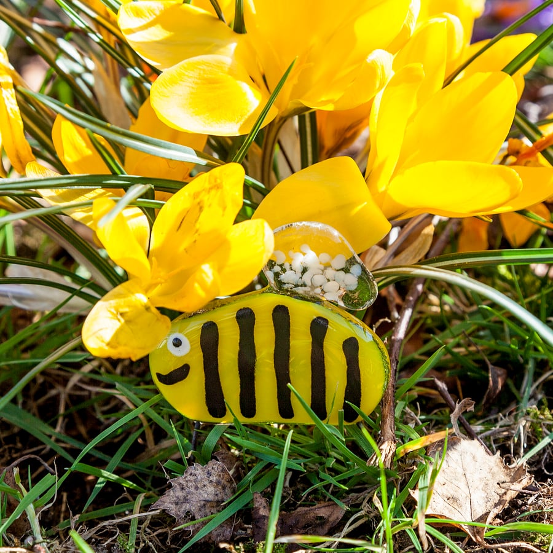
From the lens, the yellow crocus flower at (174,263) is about 9.4 in away.
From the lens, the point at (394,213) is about 10.1 in away.
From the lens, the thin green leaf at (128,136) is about 9.2 in away.
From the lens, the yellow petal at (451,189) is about 9.2 in away.
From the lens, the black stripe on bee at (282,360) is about 10.2 in away.
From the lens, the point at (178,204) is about 9.3 in away.
